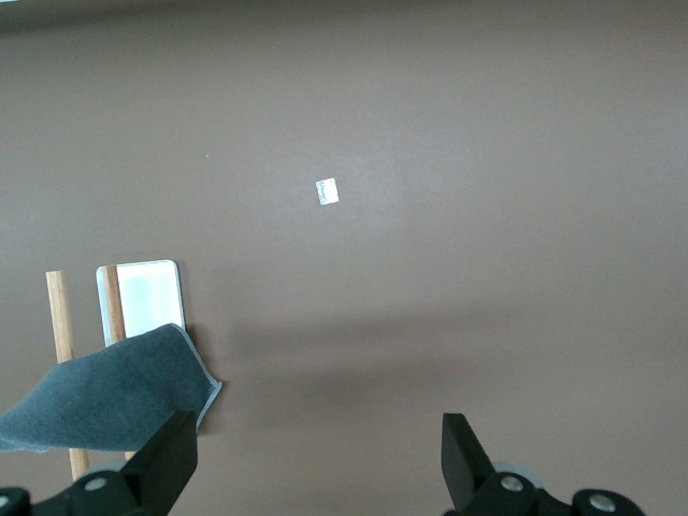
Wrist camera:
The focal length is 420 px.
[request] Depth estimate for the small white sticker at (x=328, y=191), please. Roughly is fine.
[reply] Looking through the camera, the small white sticker at (x=328, y=191) is about 53 centimeters away.
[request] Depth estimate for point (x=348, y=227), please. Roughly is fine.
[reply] Looking through the camera, point (x=348, y=227) is about 53 centimeters away.
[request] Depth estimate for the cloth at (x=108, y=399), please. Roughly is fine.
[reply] Looking through the camera, the cloth at (x=108, y=399) is about 42 centimeters away.
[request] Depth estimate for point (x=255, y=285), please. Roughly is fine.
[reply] Looking through the camera, point (x=255, y=285) is about 54 centimeters away.
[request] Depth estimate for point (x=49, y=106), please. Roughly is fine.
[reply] Looking through the camera, point (x=49, y=106) is about 53 centimeters away.
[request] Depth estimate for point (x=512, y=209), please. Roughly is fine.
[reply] Looking through the camera, point (x=512, y=209) is about 52 centimeters away.
